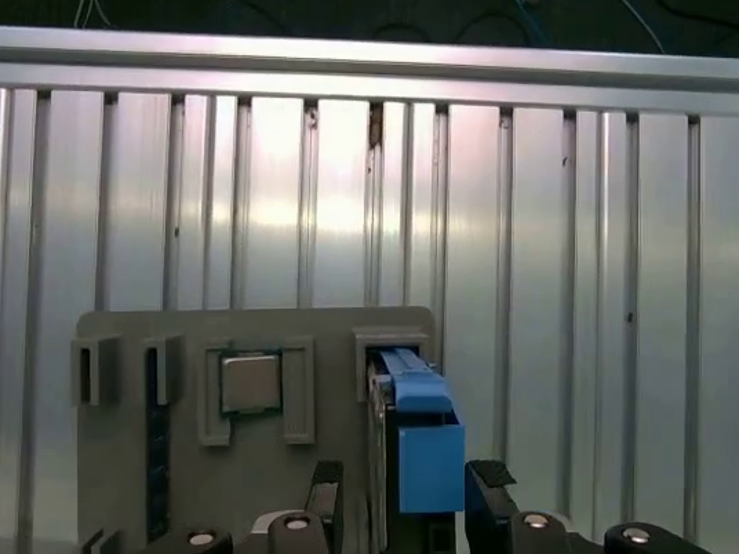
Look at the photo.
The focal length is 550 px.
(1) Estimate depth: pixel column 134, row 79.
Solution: 32.8cm
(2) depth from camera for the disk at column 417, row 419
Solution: 17.1cm
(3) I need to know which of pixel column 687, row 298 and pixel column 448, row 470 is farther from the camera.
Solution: pixel column 687, row 298
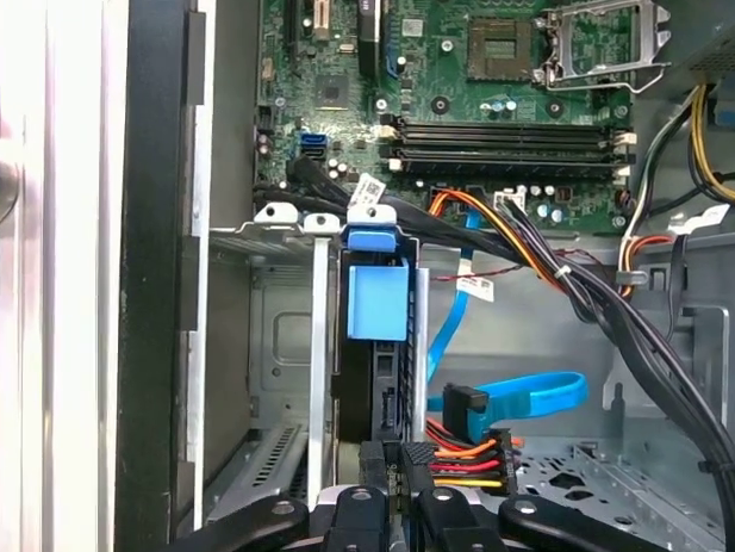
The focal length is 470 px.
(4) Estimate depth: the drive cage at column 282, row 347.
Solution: 32.3cm
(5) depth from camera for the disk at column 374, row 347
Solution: 17.3cm
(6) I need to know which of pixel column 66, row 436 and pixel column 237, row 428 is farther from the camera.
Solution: pixel column 66, row 436
